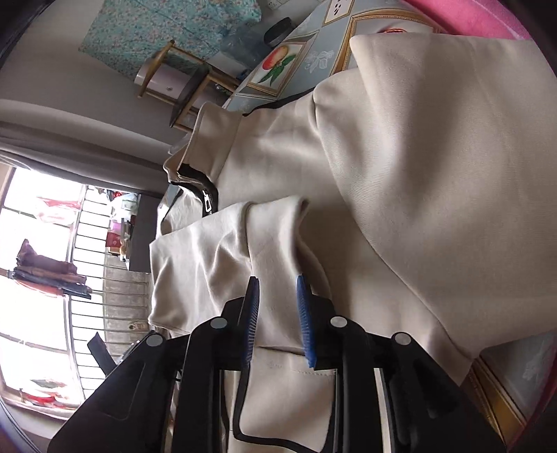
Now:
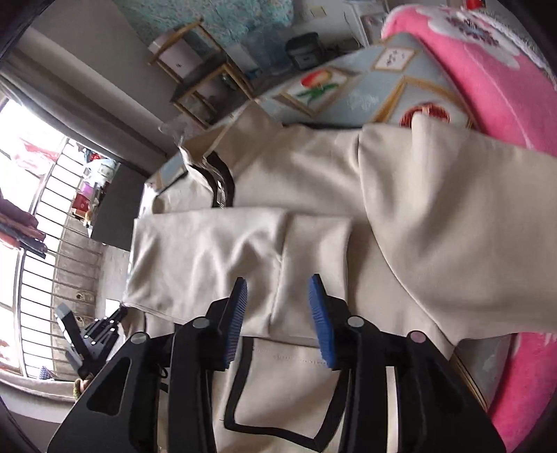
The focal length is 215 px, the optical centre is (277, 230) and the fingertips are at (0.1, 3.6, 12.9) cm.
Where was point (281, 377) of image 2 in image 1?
[274, 388]
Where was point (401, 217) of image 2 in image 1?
[373, 173]
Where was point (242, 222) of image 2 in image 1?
[219, 227]
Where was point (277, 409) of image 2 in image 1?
[274, 421]
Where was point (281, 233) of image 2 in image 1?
[242, 231]
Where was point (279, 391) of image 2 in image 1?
[272, 403]
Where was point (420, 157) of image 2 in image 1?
[371, 86]
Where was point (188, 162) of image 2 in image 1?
[170, 181]
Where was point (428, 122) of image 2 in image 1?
[368, 39]
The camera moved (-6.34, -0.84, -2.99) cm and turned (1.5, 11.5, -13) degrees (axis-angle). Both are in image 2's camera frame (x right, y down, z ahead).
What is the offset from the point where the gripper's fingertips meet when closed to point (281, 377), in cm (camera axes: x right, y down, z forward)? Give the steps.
Same point in image 1: (274, 388)
Lens distortion: too large to triangulate
Estimated depth ≈ 16.0 cm
Right of the camera ≈ 0.4 cm
Down from the camera ≈ 13.2 cm
Offset = (right, down, depth) - fingertips = (0.4, 13.2, 16.0) - (0.1, 3.6, 12.9) = (0.3, 9.6, 3.1) cm
Between the fingers? no
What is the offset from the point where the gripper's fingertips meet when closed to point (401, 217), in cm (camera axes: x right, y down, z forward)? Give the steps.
Same point in image 1: (373, 173)
Lens distortion: too large to triangulate
Estimated depth ≈ 15.5 cm
Right of the camera ≈ 10.2 cm
Down from the camera ≈ -1.1 cm
Offset = (right, down, depth) - fingertips = (10.2, -1.1, 15.5) - (0.1, 3.6, 12.9) = (10.1, -4.7, 2.6) cm
Between the fingers? no
